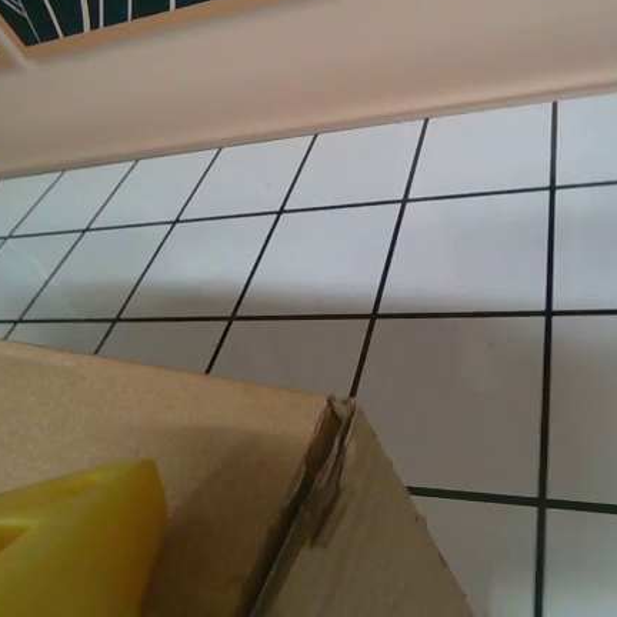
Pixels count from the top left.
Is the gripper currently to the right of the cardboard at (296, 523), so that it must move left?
Yep.

